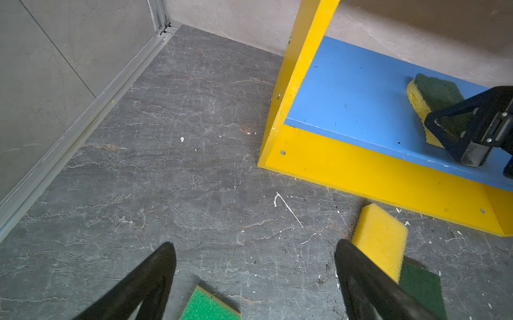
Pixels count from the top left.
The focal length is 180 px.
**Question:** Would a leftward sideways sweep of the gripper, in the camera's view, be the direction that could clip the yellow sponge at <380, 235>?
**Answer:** no

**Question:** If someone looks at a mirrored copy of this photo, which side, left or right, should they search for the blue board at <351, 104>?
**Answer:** left

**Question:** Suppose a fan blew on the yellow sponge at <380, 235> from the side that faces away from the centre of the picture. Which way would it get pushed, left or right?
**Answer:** left

